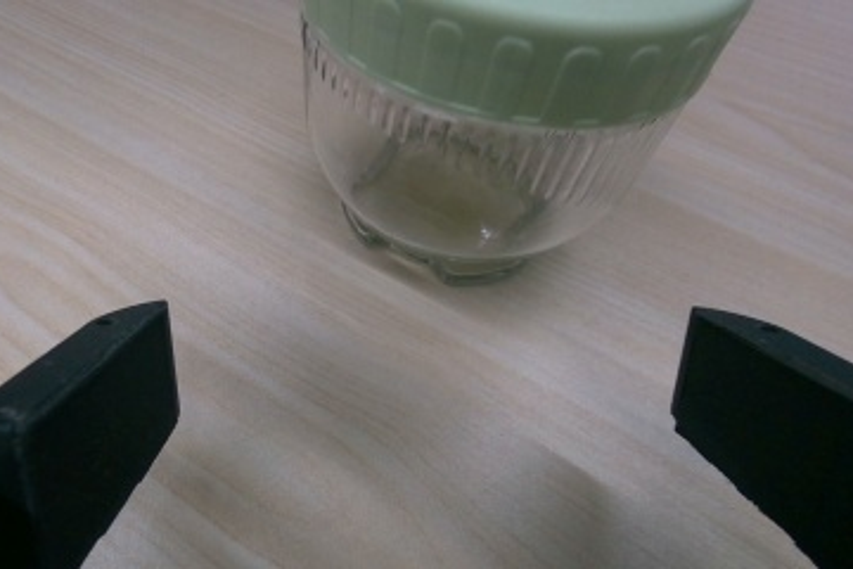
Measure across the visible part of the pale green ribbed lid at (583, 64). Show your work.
True span ≈ 5.7 cm
Endpoints: (351, 64), (712, 64)
Span in pixels = 712 − 351 = 361 px
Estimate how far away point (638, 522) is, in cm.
10.3
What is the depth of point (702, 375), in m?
0.080
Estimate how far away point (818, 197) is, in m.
0.166
